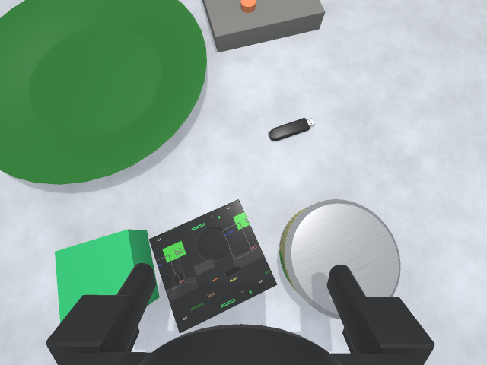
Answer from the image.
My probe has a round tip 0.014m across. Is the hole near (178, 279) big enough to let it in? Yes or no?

No

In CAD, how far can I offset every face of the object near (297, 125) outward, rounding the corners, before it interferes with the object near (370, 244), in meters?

0.071

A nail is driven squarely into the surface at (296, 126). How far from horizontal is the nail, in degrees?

90

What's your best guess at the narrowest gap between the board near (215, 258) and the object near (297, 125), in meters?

0.069

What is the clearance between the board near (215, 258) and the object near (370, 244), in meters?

0.009

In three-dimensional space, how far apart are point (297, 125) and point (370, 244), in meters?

0.124

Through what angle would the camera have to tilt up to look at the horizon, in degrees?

76

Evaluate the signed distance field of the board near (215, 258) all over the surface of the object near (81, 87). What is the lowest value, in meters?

0.066

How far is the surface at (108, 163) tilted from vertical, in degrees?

72

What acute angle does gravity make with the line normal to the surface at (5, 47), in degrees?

18

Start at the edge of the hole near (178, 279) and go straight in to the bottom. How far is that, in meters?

0.005

